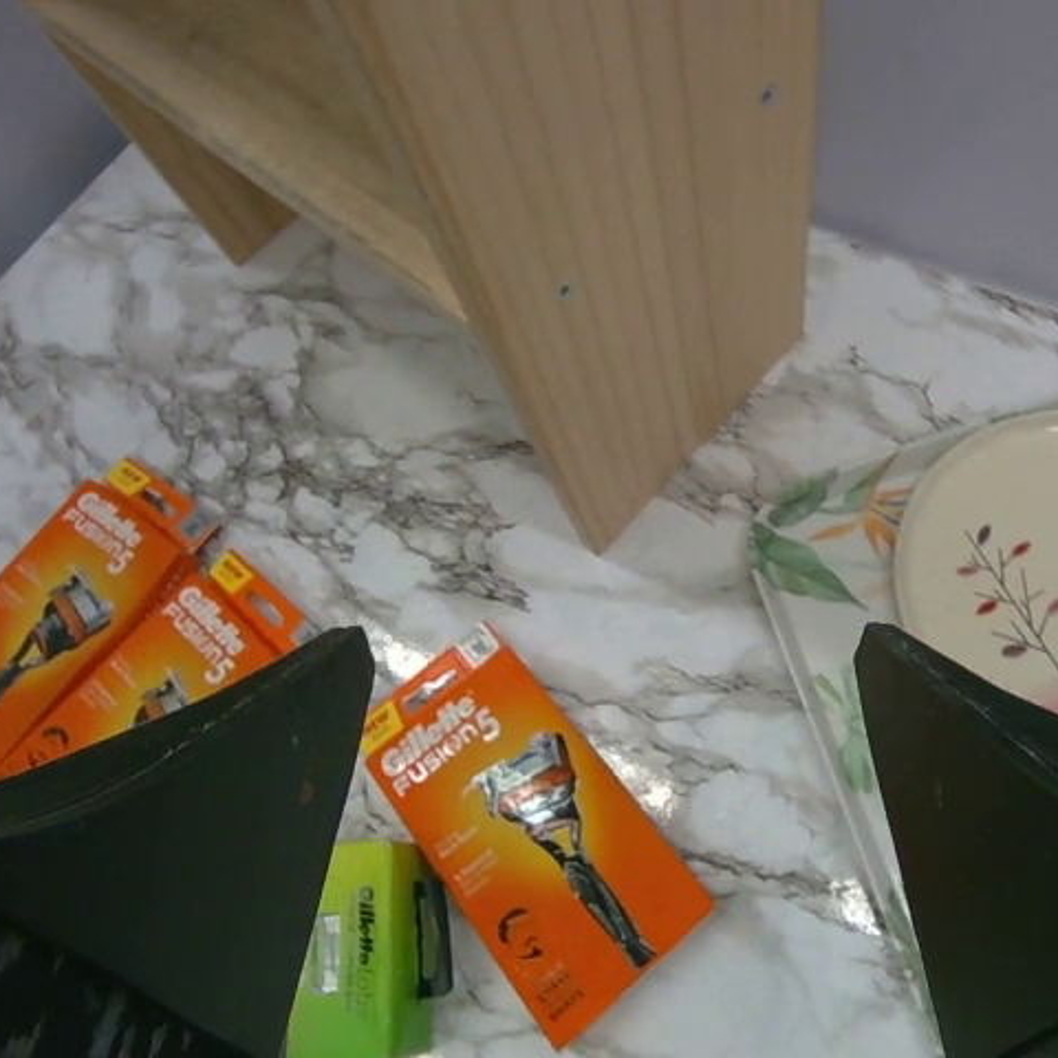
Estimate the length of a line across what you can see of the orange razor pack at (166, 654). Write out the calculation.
Actual span ≈ 16.9 cm
Endpoints: (20, 741), (278, 589)
Apparent span = sqrt((278 - 20)^2 + (741 - 589)^2) = 299 px
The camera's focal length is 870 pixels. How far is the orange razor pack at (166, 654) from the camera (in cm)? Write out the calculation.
Distance = focal length * actual span / apparent span = 870 * 16.9 / 299 = 49.2 cm
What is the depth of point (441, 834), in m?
0.443
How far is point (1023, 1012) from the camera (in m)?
0.086
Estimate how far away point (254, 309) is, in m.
0.641
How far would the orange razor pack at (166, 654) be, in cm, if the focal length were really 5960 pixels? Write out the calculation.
Distance = focal length * actual span / apparent span = 5960 * 16.9 / 299 = 336.9 cm
